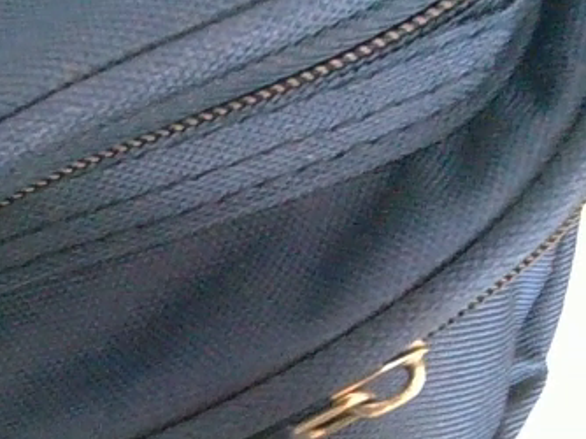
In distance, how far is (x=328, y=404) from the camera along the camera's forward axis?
3.28 inches

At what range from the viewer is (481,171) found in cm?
8.4

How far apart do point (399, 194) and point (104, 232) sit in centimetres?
3.5

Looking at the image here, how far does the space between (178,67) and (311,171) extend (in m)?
0.02

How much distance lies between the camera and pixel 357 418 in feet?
0.28

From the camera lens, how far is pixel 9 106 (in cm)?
7.0

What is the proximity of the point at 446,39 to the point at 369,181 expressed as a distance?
1.8cm

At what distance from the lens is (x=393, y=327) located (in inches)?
3.17

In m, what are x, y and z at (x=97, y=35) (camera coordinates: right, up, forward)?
(-0.020, 0.019, 0.072)

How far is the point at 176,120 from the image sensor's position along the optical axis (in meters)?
0.07

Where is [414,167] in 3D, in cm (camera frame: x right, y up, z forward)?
(1.4, 0.6, 8.6)

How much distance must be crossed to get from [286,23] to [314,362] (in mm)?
37

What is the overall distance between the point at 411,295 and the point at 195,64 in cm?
3.5

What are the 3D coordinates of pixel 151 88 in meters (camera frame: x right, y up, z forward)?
(-0.014, 0.013, 0.070)

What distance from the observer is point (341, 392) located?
82 mm

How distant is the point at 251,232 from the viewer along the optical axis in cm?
8.5

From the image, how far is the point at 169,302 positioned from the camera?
0.276 ft
